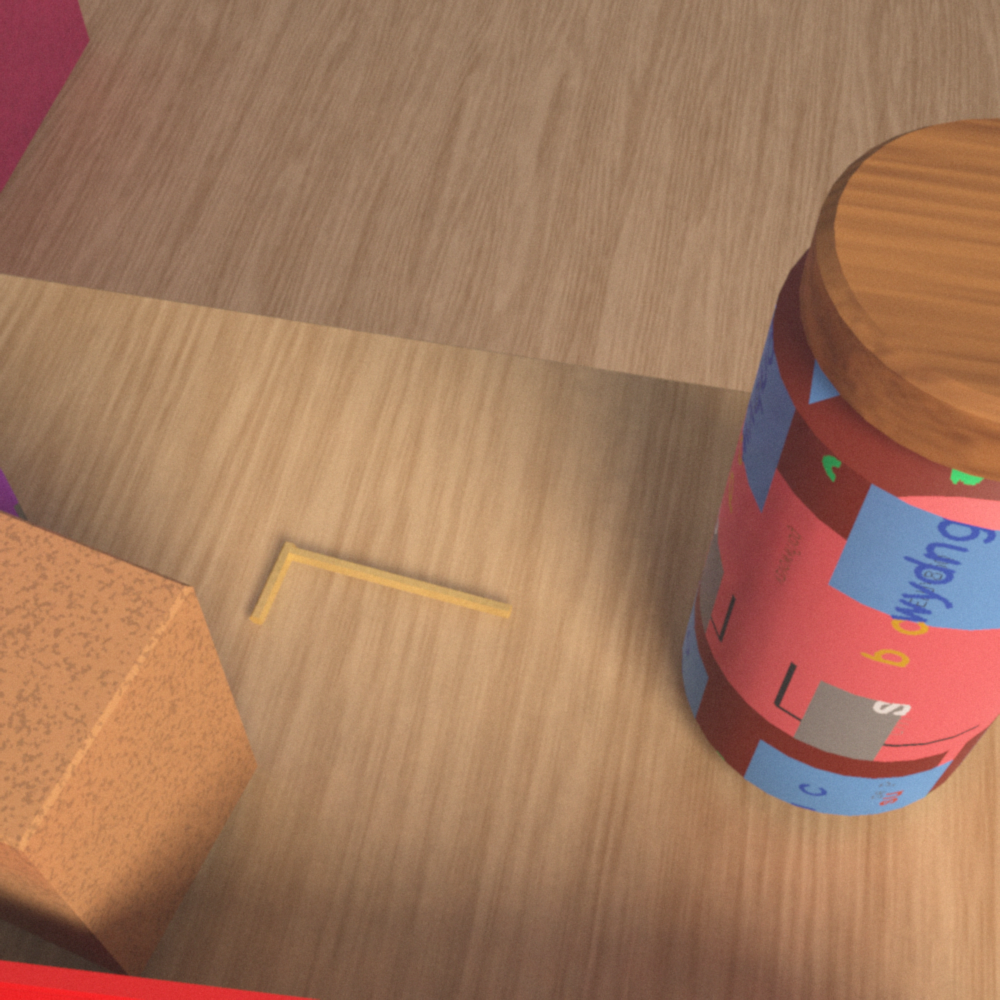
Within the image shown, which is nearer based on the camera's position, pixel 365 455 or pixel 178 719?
pixel 178 719

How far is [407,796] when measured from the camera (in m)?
0.27

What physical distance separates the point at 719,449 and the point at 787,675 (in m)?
0.10

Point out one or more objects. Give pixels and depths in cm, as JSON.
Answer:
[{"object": "hex key", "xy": [368, 575], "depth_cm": 29.0}]

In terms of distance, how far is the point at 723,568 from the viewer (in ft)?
0.75

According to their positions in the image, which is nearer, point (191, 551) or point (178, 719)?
point (178, 719)

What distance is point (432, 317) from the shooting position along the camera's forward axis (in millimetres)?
1492

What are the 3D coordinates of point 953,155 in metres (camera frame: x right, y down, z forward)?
(0.063, -0.048, 0.182)

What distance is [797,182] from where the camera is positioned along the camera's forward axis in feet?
5.32

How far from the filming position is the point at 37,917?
0.747 ft

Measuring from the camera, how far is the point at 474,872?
25.6cm

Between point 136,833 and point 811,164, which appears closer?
point 136,833

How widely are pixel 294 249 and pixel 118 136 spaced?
307 mm

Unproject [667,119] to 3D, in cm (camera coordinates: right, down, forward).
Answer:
(21.5, -48.8, 168.4)

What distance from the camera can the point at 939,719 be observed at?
221mm

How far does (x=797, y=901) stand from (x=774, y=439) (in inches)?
4.22

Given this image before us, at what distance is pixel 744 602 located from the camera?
22.3cm

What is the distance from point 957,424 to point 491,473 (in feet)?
0.52
